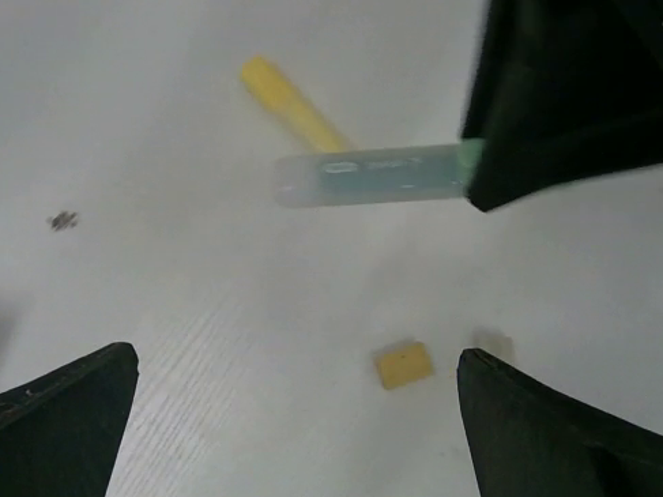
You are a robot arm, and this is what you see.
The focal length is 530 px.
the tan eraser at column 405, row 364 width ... 2.3 cm
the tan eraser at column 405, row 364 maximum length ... 3.3 cm
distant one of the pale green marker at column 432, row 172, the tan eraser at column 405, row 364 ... The tan eraser
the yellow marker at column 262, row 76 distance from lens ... 37.5 cm
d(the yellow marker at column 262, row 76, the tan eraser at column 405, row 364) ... 22.3 cm
